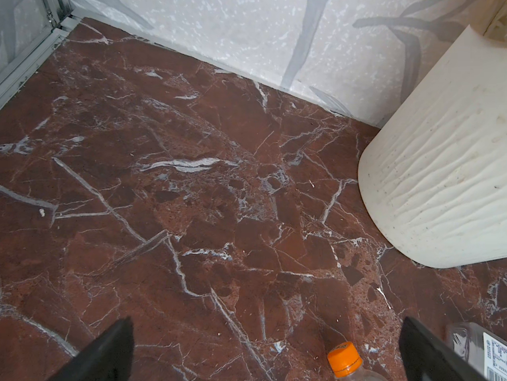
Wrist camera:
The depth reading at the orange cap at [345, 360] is 26.1 cm.
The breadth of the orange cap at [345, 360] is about 3.0 cm.
